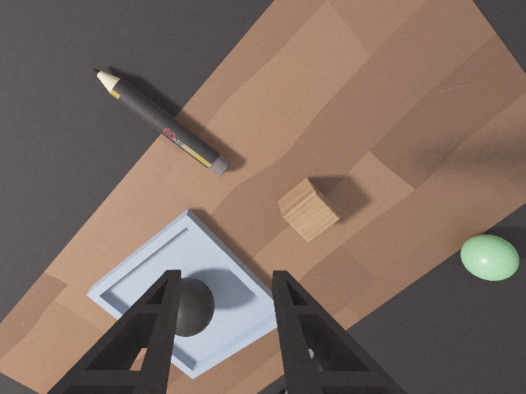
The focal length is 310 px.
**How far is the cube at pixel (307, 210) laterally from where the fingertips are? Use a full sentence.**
The left/right displacement of the cube at pixel (307, 210) relative to the tool tip is 5.0 centimetres right.

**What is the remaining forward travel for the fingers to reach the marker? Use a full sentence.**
The approach depth from the fingertips to the marker is about 10.1 centimetres.

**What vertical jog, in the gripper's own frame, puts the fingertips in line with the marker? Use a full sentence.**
Viewed through the wrist-mounted camera, the marker is displaced vertically from the gripper's boresight by 3.2 centimetres up.

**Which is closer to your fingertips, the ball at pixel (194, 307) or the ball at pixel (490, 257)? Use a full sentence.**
Of the ball at pixel (490, 257) and the ball at pixel (194, 307), the fingertips are closer to the ball at pixel (194, 307).

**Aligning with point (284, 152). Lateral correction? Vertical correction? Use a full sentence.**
To face point (284, 152) head-on, the hand should translate 3.9 centimetres right and 1.0 centimetres up.

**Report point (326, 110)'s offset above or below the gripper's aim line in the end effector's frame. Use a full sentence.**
Looking through the wrist camera, the vertical separation between the gripper's forward line and point (326, 110) is 3.7 centimetres up.

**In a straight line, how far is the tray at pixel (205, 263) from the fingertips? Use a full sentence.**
Measured at the fingertips, my distance to the tray is 13.2 centimetres.

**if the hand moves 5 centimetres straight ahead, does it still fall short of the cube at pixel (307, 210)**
Yes

